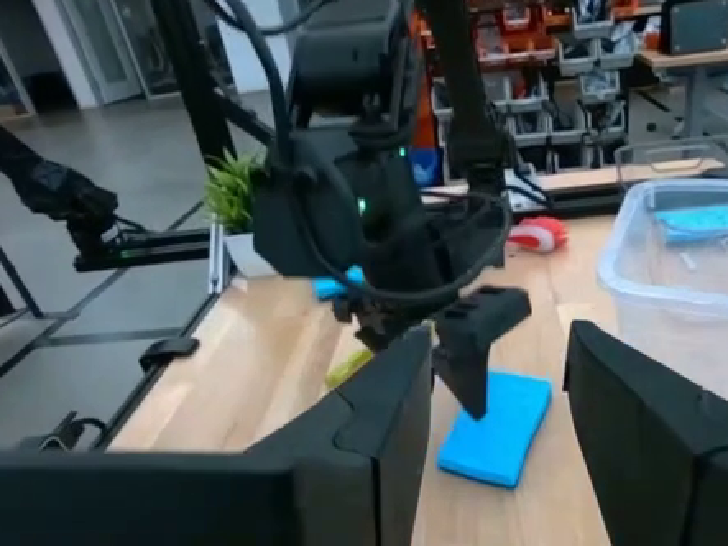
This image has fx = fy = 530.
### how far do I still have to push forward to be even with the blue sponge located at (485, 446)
22.4 centimetres

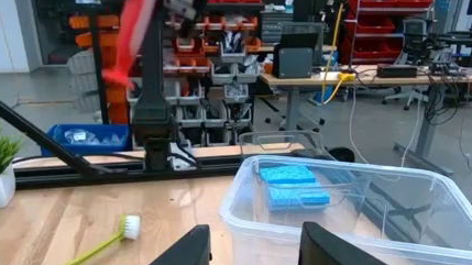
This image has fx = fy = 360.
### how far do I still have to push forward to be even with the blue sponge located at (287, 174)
37.2 centimetres

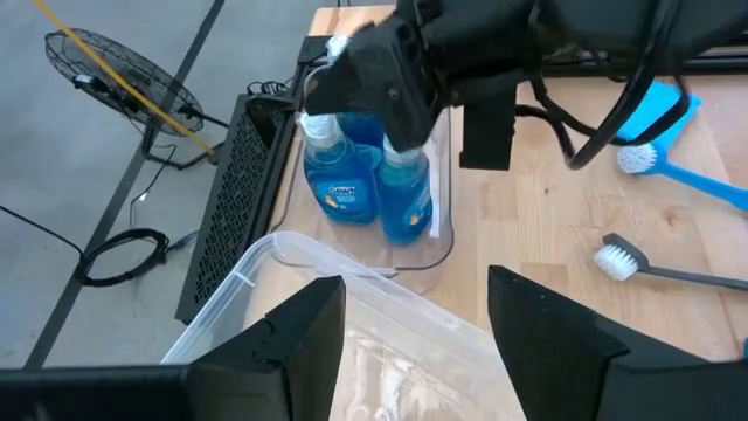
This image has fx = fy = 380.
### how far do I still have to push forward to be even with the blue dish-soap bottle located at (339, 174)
26.8 centimetres

